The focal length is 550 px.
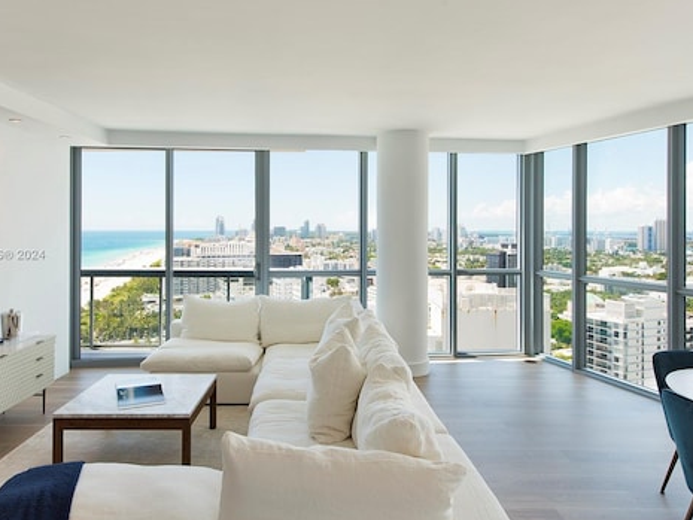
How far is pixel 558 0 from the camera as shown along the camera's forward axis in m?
2.52

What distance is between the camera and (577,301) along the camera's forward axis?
6096mm

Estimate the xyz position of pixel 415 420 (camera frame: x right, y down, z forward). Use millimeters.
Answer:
(236, 558, 1915)

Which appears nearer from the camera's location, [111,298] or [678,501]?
[678,501]

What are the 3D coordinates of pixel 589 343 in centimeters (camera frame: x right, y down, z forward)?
(261, 90, 599)

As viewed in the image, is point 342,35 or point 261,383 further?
point 261,383

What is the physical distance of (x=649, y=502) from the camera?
3.13 meters

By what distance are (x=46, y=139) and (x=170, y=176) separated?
1.31m

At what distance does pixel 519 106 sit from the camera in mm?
4753

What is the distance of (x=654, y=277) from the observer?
5.20 meters

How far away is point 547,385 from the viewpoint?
5.51 m

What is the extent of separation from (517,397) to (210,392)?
2.80 meters

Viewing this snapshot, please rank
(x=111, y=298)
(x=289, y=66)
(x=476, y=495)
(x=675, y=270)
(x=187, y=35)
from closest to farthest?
(x=476, y=495)
(x=187, y=35)
(x=289, y=66)
(x=675, y=270)
(x=111, y=298)

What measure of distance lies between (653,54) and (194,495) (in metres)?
3.45

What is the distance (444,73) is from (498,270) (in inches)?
142

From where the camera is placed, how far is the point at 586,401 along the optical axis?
16.3 ft

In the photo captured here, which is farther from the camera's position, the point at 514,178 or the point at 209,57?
the point at 514,178

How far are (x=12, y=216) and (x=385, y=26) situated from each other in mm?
3804

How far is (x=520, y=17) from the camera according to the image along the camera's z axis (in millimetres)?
2708

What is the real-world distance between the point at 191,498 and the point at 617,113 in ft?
16.3

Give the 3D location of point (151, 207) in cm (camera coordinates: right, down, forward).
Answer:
(-223, -59, 618)

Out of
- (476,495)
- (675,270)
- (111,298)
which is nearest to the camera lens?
(476,495)

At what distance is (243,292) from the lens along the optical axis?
6.35 m
